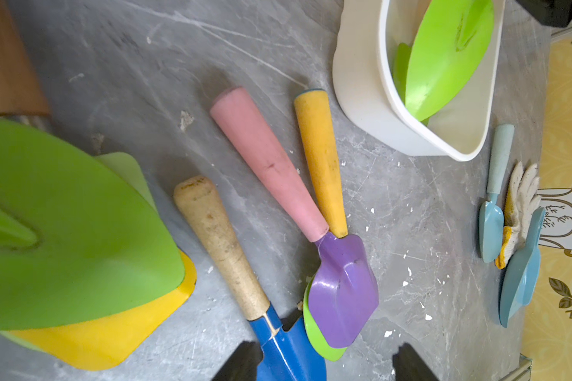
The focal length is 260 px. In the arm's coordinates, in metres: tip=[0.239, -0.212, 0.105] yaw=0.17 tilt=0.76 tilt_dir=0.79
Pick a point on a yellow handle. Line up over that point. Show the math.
Yellow handle: at (312, 102)
Spot straight below the gripper: (239, 292)
Error right in the image ≈ 0.052 m
Error up in the image ≈ 0.116 m
Image right, in the arm's axes = (cos(yaw), sin(yaw)) = (cos(0.17), sin(0.17)) = (0.986, 0.169)
Image up, in the arm's axes = (-sin(yaw), cos(yaw)) = (-0.169, 0.986)
Move = error right × image right + error up × image up = 0.052 × (0.986, 0.169) + 0.116 × (-0.169, 0.986) = (0.032, 0.123) m
New position = tip + move = (0.239, -0.212) + (0.032, 0.123) = (0.271, -0.089) m
Length of the move = √(0.032² + 0.123²) = 0.127 m
Lined up to begin with (within 0.02 m)? 0.127 ≥ 0.02, so no
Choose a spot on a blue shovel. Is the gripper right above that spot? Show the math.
Blue shovel: at (291, 369)
Spot straight below the gripper: (239, 292)
Error right in the image ≈ 0.043 m
Error up in the image ≈ -0.068 m
Image right, in the arm's axes = (cos(yaw), sin(yaw)) = (cos(0.17), sin(0.17)) = (0.986, 0.169)
Image up, in the arm's axes = (-sin(yaw), cos(yaw)) = (-0.169, 0.986)
Move = error right × image right + error up × image up = 0.043 × (0.986, 0.169) + (-0.068) × (-0.169, 0.986) = (0.054, -0.060) m
New position = tip + move = (0.239, -0.212) + (0.054, -0.060) = (0.293, -0.272) m
Length of the move = √(0.054² + (-0.060)²) = 0.081 m
Lined up (within 0.02 m)? 0.081 ≥ 0.02, so no
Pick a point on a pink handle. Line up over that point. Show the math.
Pink handle: at (234, 112)
Spot straight below the gripper: (239, 292)
Error right in the image ≈ -0.002 m
Error up in the image ≈ 0.100 m
Image right, in the arm's axes = (cos(yaw), sin(yaw)) = (cos(0.17), sin(0.17)) = (0.986, 0.169)
Image up, in the arm's axes = (-sin(yaw), cos(yaw)) = (-0.169, 0.986)
Move = error right × image right + error up × image up = -0.002 × (0.986, 0.169) + 0.100 × (-0.169, 0.986) = (-0.019, 0.098) m
New position = tip + move = (0.239, -0.212) + (-0.019, 0.098) = (0.220, -0.114) m
Length of the move = √((-0.019)² + 0.098²) = 0.100 m
Lined up to begin with (within 0.02 m)? 0.100 ≥ 0.02, so no
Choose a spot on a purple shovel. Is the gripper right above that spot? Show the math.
Purple shovel: at (343, 297)
Spot straight below the gripper: (239, 292)
Error right in the image ≈ 0.075 m
Error up in the image ≈ -0.016 m
Image right, in the arm's axes = (cos(yaw), sin(yaw)) = (cos(0.17), sin(0.17)) = (0.986, 0.169)
Image up, in the arm's axes = (-sin(yaw), cos(yaw)) = (-0.169, 0.986)
Move = error right × image right + error up × image up = 0.075 × (0.986, 0.169) + (-0.016) × (-0.169, 0.986) = (0.077, -0.003) m
New position = tip + move = (0.239, -0.212) + (0.077, -0.003) = (0.316, -0.215) m
Length of the move = √(0.077² + (-0.003)²) = 0.077 m
Lined up (within 0.02 m)? 0.077 ≥ 0.02, so no
